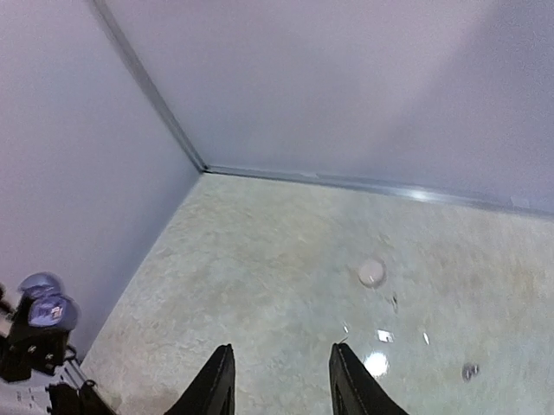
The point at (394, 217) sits 58.0 centimetres from the camera.
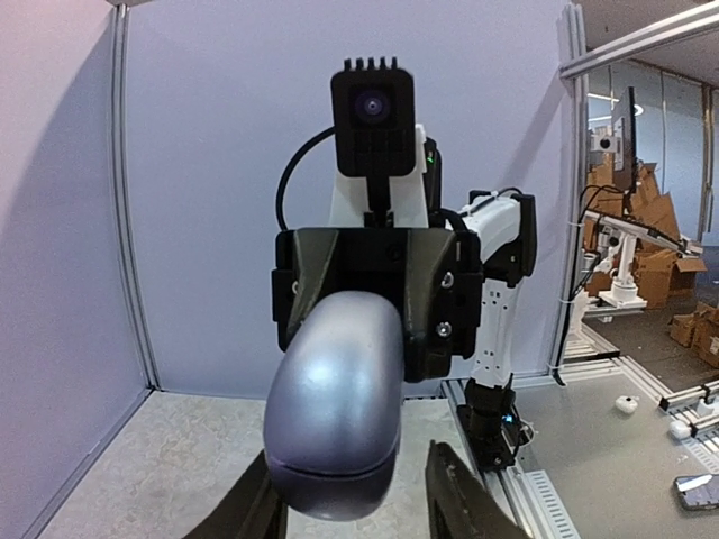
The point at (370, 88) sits 14.8 centimetres from the camera.
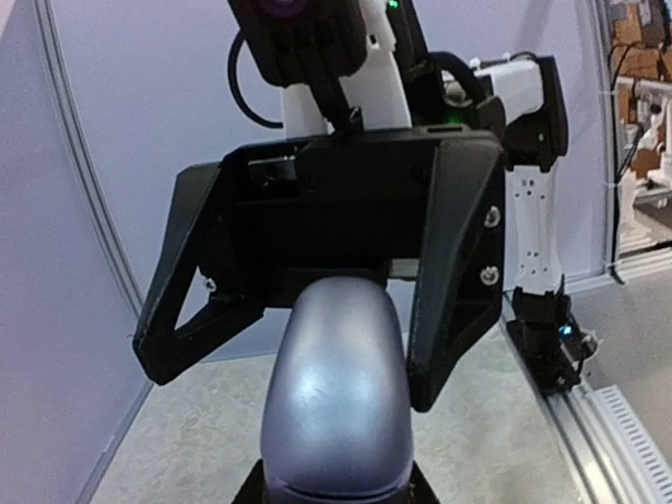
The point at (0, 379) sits 47.7 centimetres from the camera.
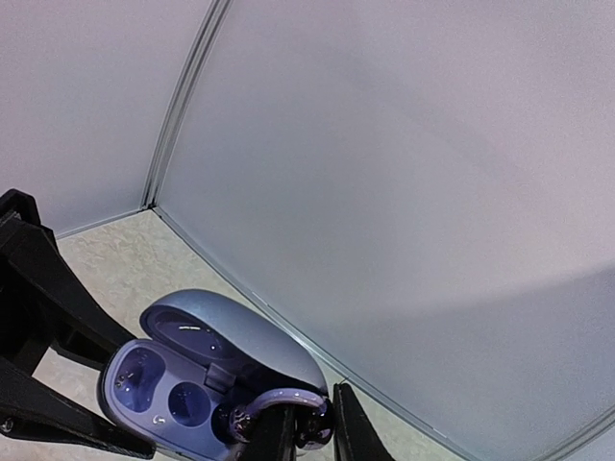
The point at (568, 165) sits 39.1 centimetres from the camera.
